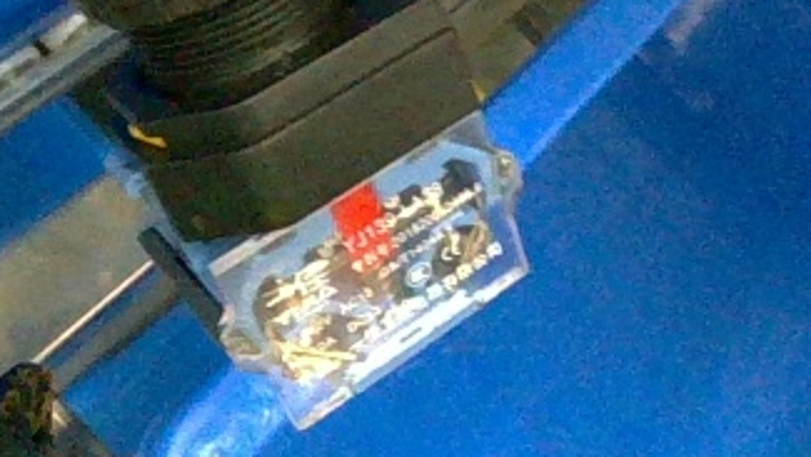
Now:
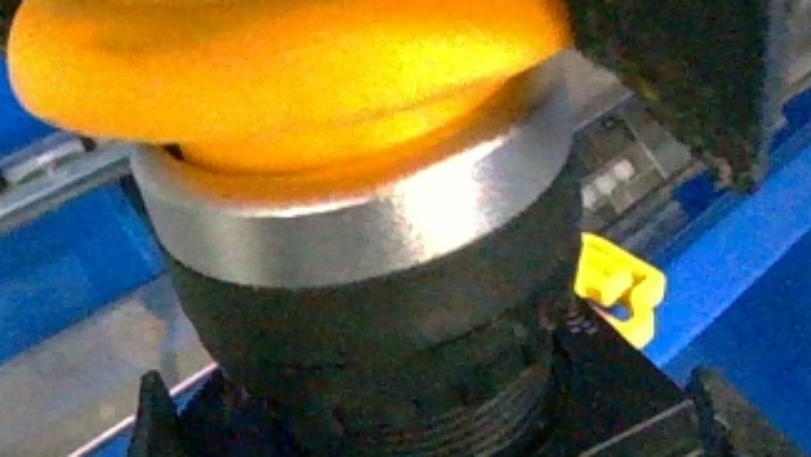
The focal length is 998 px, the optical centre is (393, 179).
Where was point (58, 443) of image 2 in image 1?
[66, 311]
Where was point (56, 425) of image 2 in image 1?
[61, 297]
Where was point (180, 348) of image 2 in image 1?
hidden
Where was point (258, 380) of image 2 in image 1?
on the gripper
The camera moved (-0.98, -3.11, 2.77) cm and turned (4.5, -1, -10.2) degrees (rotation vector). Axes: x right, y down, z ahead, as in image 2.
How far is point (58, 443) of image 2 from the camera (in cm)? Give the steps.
Same point in image 1: (66, 311)
Lens distortion: small
Corrected for the turn = (66, 311) rotated by (-4.5, 1, 10.2) degrees = (56, 331)
Disparity in y = 331 - 443 = -112 px
Pixels from centre = 331 - 179 = 152 px
Depth = (focal length * move down - pixels from centre * move ahead) / disparity = (998 * (-3.11) - 152 * 2.77) / (-112) = (-3103.78 - 421.04) / (-112) = -3524.82 / (-112) = 31.5 cm
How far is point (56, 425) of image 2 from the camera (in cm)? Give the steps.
Same point in image 1: (61, 297)
Lens distortion: small
Corrected for the turn = (61, 297) rotated by (-4.5, 1, 10.2) degrees = (54, 316)
Disparity in y = 316 - 425 = -109 px
Pixels from centre = 316 - 179 = 137 px
Depth = (focal length * move down - pixels from centre * move ahead) / disparity = (998 * (-3.11) - 137 * 2.77) / (-109) = (-3103.78 - 379.49) / (-109) = -3483.27 / (-109) = 32.0 cm
